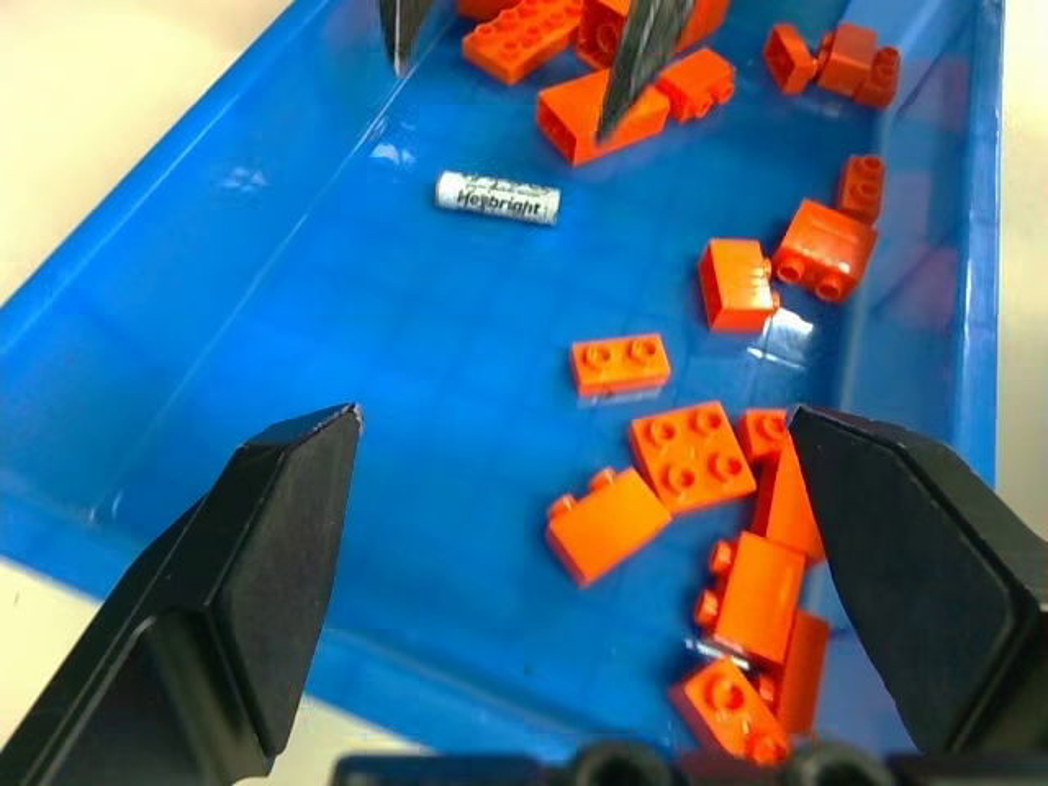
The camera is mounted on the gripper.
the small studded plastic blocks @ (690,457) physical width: 28 millimetres
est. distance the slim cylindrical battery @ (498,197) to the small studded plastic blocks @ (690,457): 111 millimetres
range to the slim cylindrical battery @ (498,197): 224 millimetres
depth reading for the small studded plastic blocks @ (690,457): 180 millimetres
